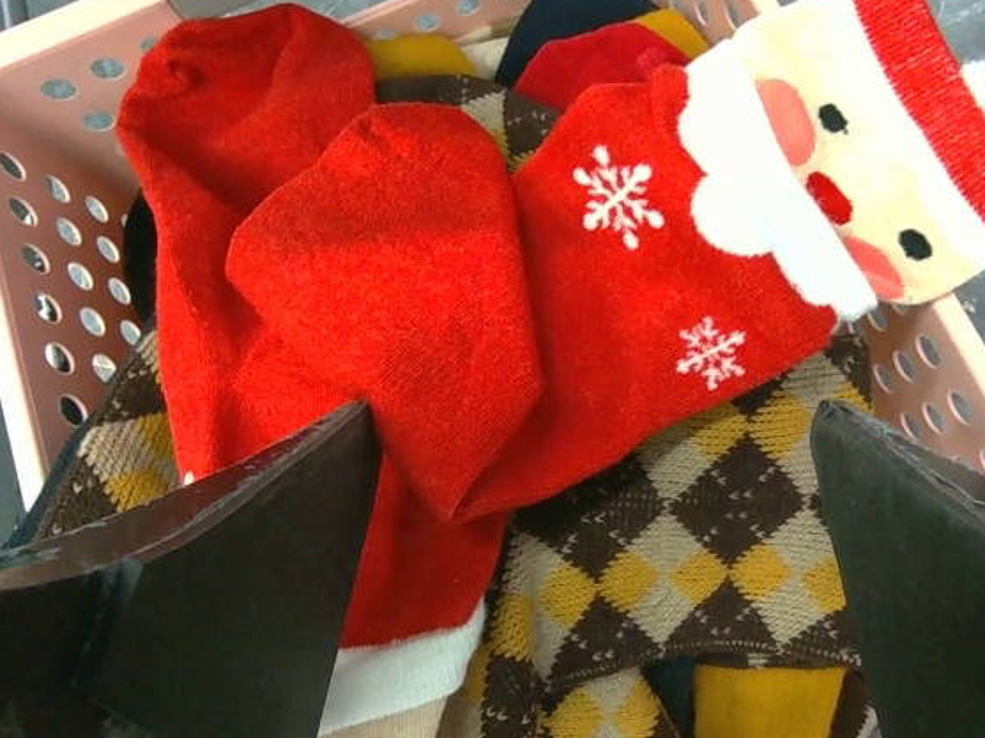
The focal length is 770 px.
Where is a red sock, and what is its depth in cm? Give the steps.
Pixel: (614, 53)
Edges: (518, 90), (660, 36)
Apparent size = sqrt((660 - 518)**2 + (90 - 36)**2) = 152 px
Actual size ~ 4.3 cm
Distance from the camera = focal length * actual size / apparent size = 770 * 4.3 / 152 = 21.8 cm
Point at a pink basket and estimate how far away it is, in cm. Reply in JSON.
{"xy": [30, 96], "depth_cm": 21.0}
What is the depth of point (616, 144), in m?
0.17
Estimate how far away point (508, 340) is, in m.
0.15
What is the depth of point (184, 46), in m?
0.21
